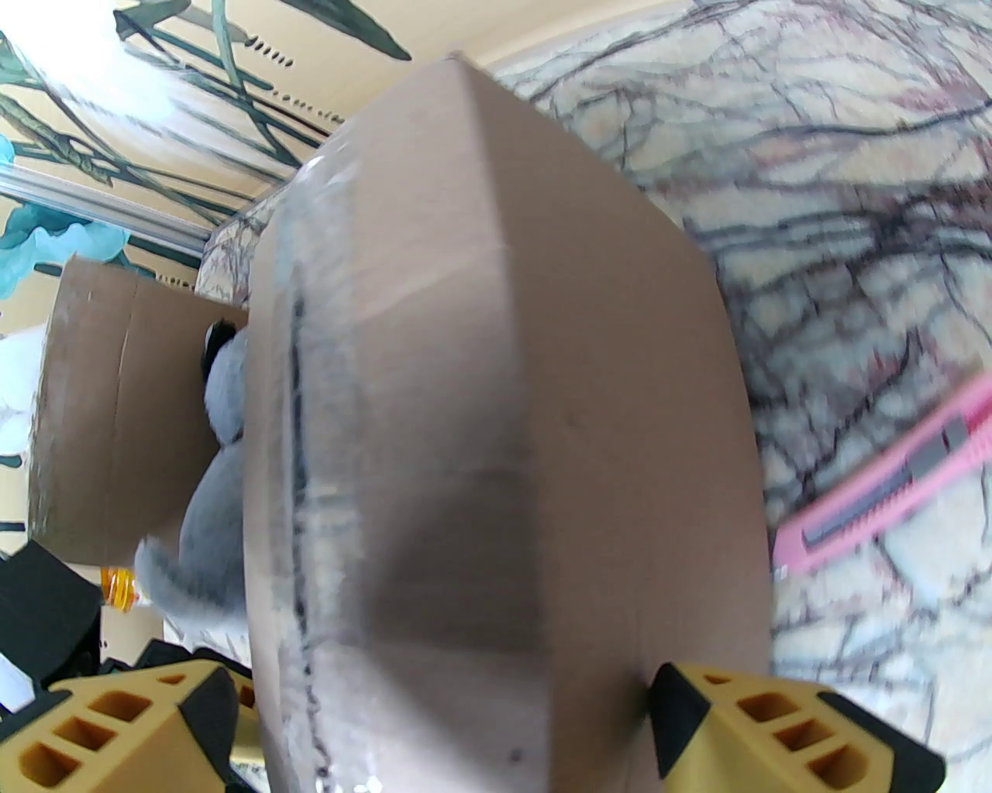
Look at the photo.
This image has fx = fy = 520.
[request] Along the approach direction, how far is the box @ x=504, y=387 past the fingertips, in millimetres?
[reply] Close to 21 millimetres.
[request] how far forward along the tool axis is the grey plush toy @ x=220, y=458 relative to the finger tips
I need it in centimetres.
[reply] Roughly 19.7 centimetres.
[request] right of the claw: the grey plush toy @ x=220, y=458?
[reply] No.
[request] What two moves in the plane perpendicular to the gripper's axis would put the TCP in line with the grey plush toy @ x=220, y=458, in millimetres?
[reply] Move the gripper 144 millimetres to the left and 86 millimetres down.
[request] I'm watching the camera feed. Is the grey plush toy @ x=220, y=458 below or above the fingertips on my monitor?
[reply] In the image, the grey plush toy @ x=220, y=458 is above the fingertips.
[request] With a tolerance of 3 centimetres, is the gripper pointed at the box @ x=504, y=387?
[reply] No.
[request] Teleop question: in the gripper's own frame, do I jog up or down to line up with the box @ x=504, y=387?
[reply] In the end effector's frame, pointing straight at the box @ x=504, y=387 requires the gripper to move up.
